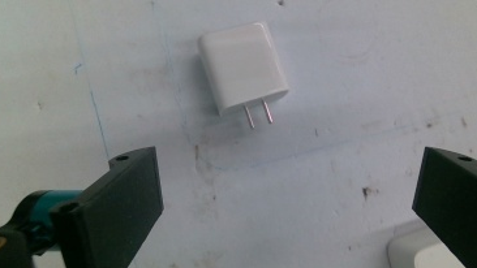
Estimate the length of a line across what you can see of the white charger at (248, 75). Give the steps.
Actual span ≈ 4.8 cm
Opposite edges: (210, 88), (281, 64)
Span in the image = √((281 − 210)² + (88 − 64)²) = 75 px
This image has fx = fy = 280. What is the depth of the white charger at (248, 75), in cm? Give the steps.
Distance = focal length × actual span / span in the image = 280 × 4.8 / 75 = 17.9 cm
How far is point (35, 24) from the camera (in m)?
0.184
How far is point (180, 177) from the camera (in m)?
0.191
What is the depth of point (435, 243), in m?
0.186
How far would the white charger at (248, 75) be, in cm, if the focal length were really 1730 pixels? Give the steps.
Distance = focal length × actual span / span in the image = 1730 × 4.8 / 75 = 110.7 cm
